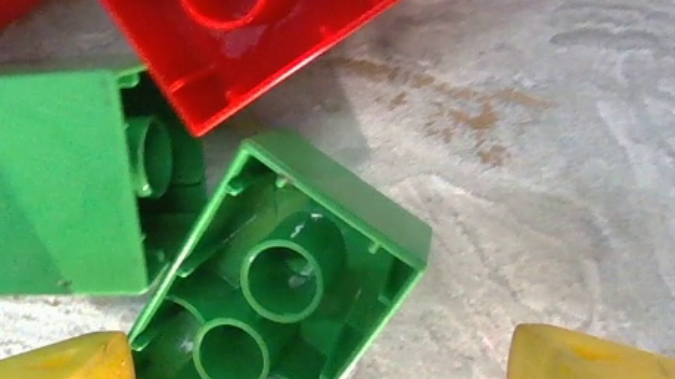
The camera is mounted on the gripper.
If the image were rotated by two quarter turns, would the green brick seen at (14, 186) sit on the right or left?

right

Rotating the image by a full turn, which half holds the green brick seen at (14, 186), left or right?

left

